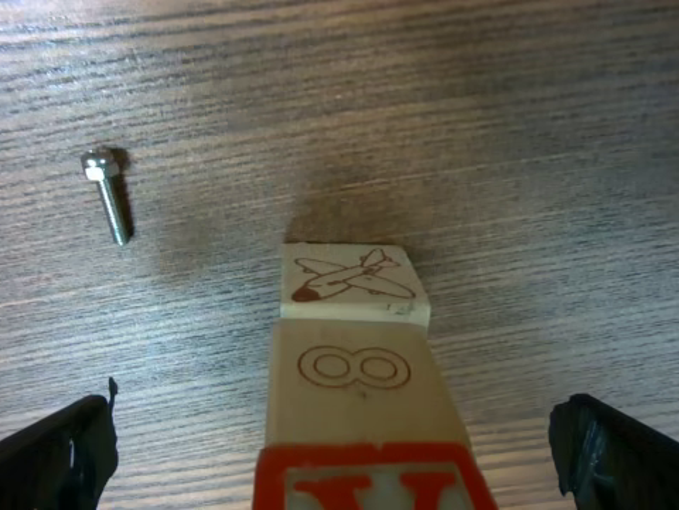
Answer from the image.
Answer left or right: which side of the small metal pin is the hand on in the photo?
right

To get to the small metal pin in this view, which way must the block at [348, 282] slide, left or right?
left

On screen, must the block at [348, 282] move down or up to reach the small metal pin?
up

